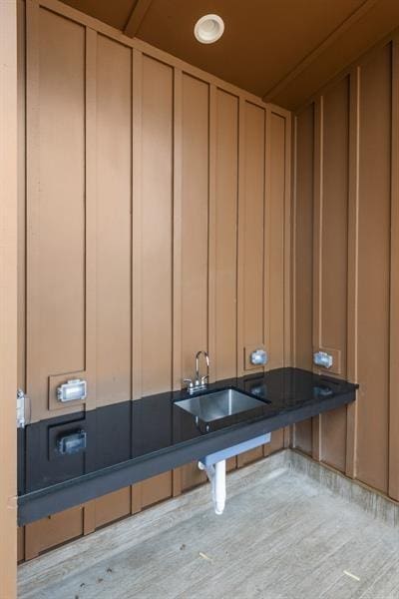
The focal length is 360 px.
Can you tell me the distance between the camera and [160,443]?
1.49m

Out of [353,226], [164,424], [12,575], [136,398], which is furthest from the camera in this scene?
[353,226]

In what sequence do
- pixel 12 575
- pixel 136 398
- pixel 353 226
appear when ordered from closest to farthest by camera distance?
pixel 12 575
pixel 136 398
pixel 353 226

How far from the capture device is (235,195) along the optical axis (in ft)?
8.07

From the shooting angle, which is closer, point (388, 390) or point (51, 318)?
point (51, 318)

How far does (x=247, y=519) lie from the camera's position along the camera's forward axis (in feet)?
7.39

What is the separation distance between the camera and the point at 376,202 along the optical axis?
7.40ft

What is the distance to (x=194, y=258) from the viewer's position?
2.26 m

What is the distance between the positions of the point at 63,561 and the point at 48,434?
2.45 feet

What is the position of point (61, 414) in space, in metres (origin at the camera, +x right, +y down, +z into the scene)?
(-0.68, 0.57, 1.76)

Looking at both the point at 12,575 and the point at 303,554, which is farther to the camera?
the point at 303,554

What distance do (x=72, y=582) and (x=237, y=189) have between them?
2.43m

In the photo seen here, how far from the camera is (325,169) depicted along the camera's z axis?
2.56 m

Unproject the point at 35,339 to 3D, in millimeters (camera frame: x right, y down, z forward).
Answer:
(-768, 189, 1676)

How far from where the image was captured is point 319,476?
103 inches

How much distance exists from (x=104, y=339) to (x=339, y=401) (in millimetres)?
1480

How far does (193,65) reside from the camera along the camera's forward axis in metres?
2.19

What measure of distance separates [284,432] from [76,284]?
2.03 metres

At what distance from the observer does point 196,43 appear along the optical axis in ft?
6.73

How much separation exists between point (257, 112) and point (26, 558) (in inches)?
118

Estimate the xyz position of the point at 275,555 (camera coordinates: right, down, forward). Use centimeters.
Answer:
(42, 139, 195)

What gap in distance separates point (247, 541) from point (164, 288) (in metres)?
1.54
